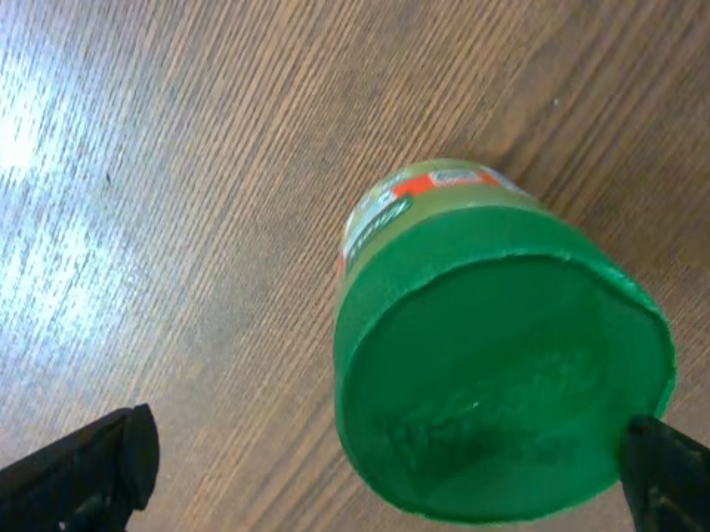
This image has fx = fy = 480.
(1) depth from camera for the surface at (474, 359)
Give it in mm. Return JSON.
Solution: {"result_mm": 90}
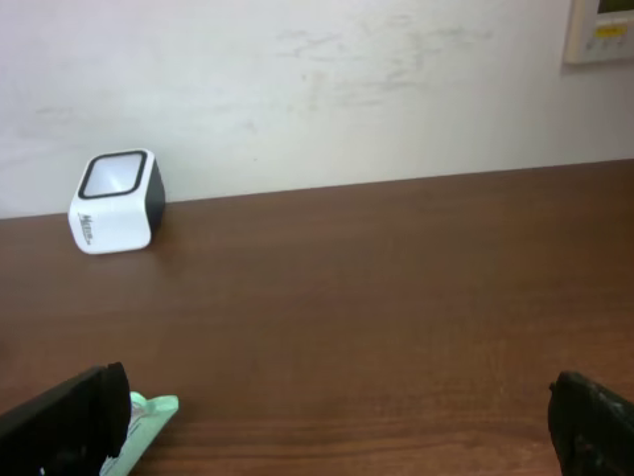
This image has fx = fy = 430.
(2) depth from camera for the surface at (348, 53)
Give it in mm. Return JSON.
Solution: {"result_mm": 538}
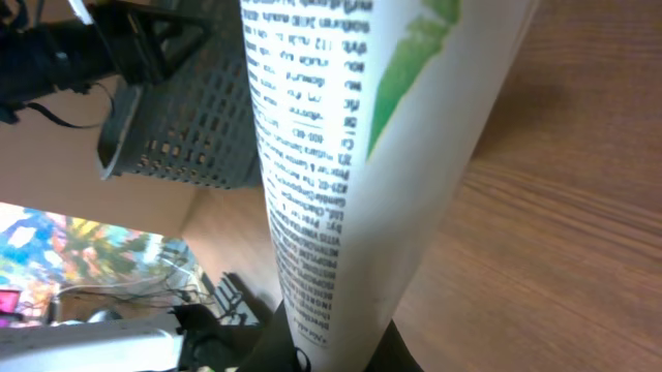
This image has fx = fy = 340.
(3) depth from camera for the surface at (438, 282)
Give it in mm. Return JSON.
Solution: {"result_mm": 390}
